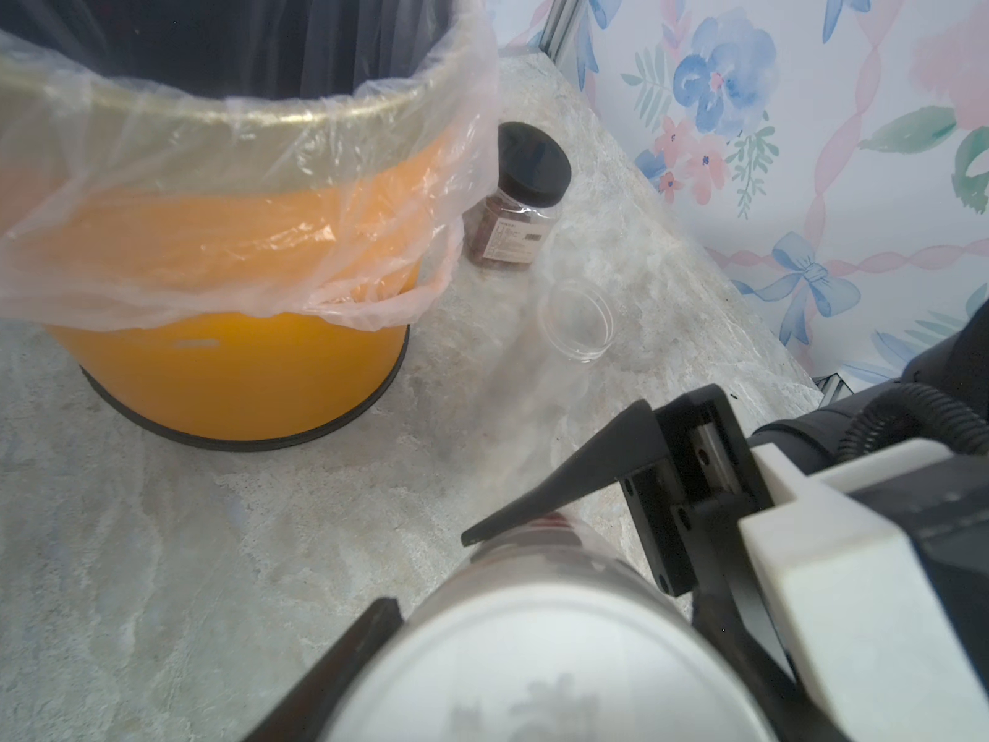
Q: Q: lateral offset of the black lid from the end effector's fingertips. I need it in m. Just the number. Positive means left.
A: 0.014
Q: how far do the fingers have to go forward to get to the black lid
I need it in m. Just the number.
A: 0.374
